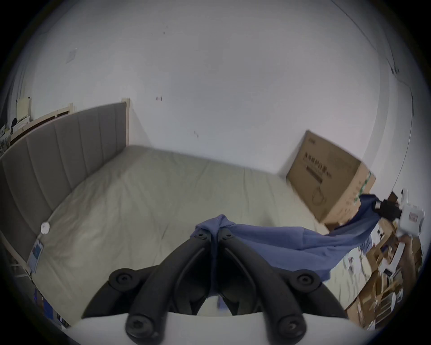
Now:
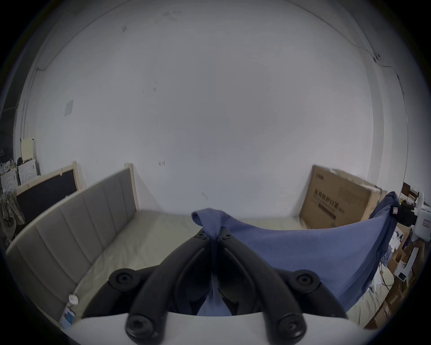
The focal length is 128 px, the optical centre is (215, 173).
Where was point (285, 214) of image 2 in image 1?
[273, 171]
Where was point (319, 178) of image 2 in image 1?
[311, 142]
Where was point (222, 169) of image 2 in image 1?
[218, 110]
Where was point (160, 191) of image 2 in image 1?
[153, 127]
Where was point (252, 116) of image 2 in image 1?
[254, 67]
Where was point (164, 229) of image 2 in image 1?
[151, 161]
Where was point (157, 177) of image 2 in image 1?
[152, 112]
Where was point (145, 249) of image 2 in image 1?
[129, 175]
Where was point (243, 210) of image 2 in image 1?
[232, 156]
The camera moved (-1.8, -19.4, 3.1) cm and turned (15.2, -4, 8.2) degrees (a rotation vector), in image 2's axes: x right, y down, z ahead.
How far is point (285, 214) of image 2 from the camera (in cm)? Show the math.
Same point in image 1: (273, 171)
Lens distortion: too large to triangulate
Depth by eye ≈ 103.5 cm
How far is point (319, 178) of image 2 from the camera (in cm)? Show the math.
Same point in image 1: (311, 142)
Lens distortion: too large to triangulate
Depth by eye ≈ 83.7 cm
